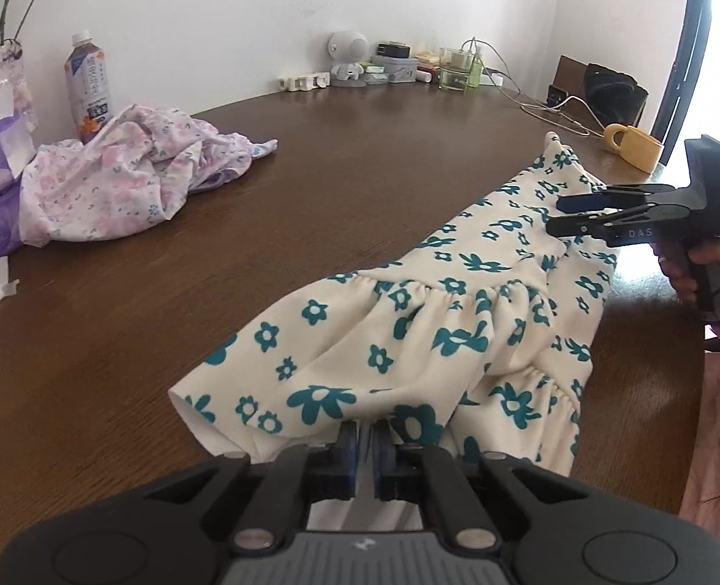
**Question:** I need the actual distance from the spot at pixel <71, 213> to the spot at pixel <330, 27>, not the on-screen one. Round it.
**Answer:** 69 centimeters

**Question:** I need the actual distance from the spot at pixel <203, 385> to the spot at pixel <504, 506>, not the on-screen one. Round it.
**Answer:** 14 centimeters

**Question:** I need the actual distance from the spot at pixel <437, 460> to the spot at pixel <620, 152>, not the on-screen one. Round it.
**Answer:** 88 centimeters

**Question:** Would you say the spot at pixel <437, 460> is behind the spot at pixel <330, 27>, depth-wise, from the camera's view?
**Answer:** no

